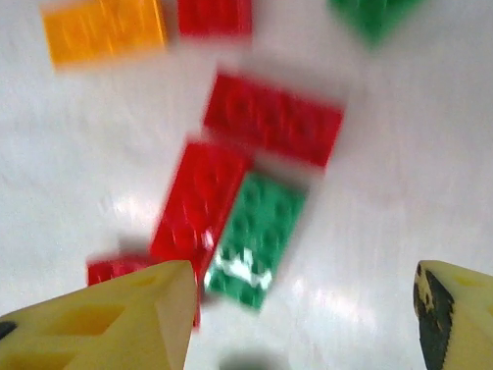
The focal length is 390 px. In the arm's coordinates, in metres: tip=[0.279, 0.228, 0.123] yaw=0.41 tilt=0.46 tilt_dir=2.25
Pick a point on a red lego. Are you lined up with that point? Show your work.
Red lego: pixel (260, 115)
Spot straight below the gripper: (331, 200)
Offset right in the image ≈ -0.031 m
Offset up in the image ≈ 0.044 m
Image right, in the arm's axes = (cos(yaw), sin(yaw)) = (cos(0.41), sin(0.41)) = (0.917, 0.399)
Image up, in the arm's axes = (-sin(yaw), cos(yaw)) = (-0.399, 0.917)
Move = offset right × image right + offset up × image up = -0.031 × (0.917, 0.399) + 0.044 × (-0.399, 0.917) = (-0.046, 0.028) m
Target = tip + move = (0.279, 0.228) + (-0.046, 0.028) = (0.233, 0.256) m
Length of the move = √((-0.046)² + 0.028²) = 0.054 m
Lined up (within 0.02 m)? 0.054 ≥ 0.02, so no
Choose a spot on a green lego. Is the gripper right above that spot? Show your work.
Green lego: pixel (267, 207)
Spot straight below the gripper: (331, 200)
Offset right in the image ≈ -0.030 m
Offset up in the image ≈ -0.001 m
Image right, in the arm's axes = (cos(yaw), sin(yaw)) = (cos(0.41), sin(0.41)) = (0.917, 0.399)
Image up, in the arm's axes = (-sin(yaw), cos(yaw)) = (-0.399, 0.917)
Move = offset right × image right + offset up × image up = -0.030 × (0.917, 0.399) + (-0.001) × (-0.399, 0.917) = (-0.027, -0.013) m
Target = tip + move = (0.279, 0.228) + (-0.027, -0.013) = (0.252, 0.215) m
Length of the move = √((-0.027)² + (-0.013)²) = 0.030 m
Lined up (within 0.02 m)? 0.030 ≥ 0.02, so no
